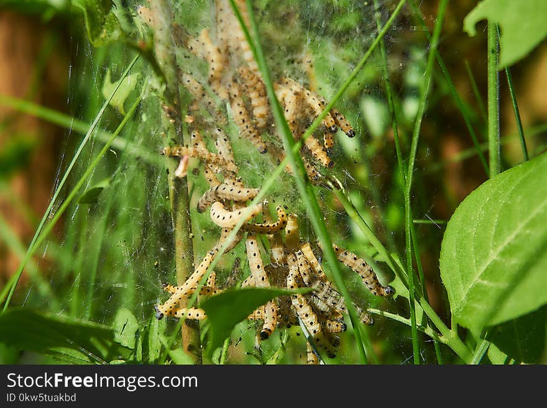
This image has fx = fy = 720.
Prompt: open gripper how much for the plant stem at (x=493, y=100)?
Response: Close to 2 millimetres.

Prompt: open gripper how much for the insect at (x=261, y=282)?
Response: Close to 3 millimetres.

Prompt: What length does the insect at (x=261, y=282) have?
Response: close to 22 millimetres

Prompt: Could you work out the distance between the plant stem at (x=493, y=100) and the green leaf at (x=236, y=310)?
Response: roughly 71 millimetres

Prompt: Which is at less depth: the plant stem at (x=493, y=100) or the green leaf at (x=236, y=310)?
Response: Looks like the green leaf.

